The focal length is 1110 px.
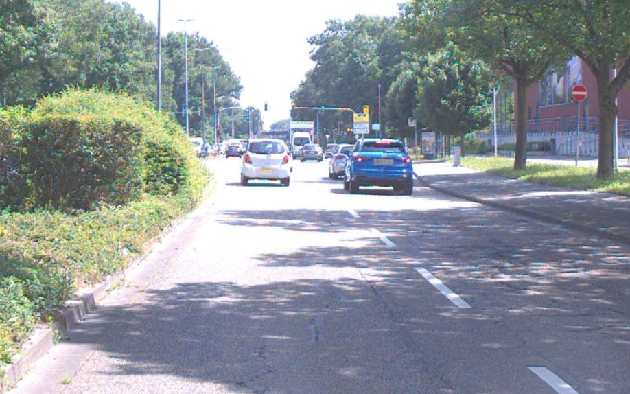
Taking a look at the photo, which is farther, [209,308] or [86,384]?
[209,308]

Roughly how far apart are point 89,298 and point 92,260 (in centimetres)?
169

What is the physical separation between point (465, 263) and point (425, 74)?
216ft

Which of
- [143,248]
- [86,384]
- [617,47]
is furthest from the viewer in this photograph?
[617,47]

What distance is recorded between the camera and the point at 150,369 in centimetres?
736

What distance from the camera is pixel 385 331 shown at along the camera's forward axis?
8.86m

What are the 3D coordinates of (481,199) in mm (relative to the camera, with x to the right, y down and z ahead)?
(4242, 46, 28382)

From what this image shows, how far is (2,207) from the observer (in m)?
18.0

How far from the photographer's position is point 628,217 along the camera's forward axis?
64.1ft

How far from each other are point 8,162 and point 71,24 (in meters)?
51.6

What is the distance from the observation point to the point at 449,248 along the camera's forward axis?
52.0 ft

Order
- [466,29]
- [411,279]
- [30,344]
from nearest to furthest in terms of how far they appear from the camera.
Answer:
1. [30,344]
2. [411,279]
3. [466,29]

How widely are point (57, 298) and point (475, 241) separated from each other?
9202 mm

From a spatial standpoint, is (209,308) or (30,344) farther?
(209,308)

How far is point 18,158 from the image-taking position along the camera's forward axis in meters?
17.7

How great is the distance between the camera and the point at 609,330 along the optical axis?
9.08 m

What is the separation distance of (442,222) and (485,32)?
912 inches

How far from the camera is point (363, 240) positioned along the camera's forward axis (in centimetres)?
1692

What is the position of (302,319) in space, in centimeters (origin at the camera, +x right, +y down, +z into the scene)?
(-11, 99, 948)

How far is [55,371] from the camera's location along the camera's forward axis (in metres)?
7.24

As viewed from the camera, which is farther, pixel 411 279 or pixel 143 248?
pixel 143 248

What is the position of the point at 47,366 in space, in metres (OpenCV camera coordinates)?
(-1.78, 1.08, 7.40)

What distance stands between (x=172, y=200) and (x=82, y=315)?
40.3 ft
